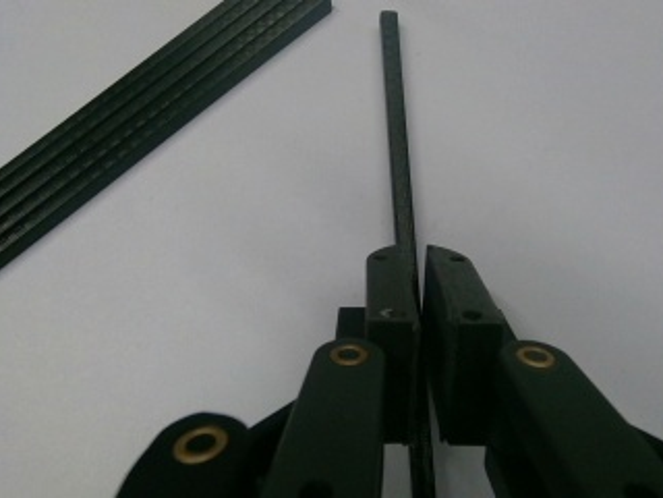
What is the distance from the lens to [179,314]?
4.88 inches

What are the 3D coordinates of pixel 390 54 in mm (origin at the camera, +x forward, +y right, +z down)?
(151, 20, -66)

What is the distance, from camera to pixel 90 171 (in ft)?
0.469

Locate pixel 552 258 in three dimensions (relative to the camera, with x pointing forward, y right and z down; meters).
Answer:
(0.116, 0.059, 0.003)

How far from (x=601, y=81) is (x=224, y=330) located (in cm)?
13.9

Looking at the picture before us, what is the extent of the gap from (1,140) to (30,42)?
46 mm

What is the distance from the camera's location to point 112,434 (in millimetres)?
114

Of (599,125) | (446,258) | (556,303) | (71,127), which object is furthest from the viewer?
(71,127)

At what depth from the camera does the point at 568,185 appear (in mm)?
125

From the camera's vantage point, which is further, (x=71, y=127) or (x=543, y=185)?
(x=71, y=127)

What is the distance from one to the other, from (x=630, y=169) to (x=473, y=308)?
0.089 meters

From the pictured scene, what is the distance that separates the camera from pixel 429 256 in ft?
0.305

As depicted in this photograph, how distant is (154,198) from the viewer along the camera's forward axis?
0.141 meters

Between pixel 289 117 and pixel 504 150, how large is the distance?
0.226 feet

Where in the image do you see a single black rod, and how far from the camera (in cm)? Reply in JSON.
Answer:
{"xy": [398, 133], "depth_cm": 13.7}

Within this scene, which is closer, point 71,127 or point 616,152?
point 616,152

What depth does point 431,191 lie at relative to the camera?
129mm

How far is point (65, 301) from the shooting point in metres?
0.130
